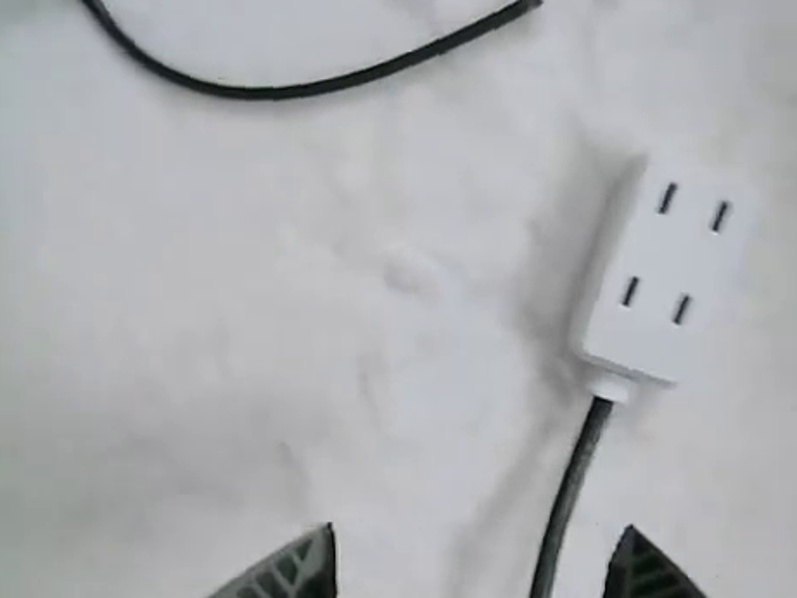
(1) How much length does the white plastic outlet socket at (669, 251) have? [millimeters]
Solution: 55
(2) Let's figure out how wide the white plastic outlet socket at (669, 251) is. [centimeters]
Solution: 3
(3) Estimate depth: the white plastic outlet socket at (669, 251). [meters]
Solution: 0.19
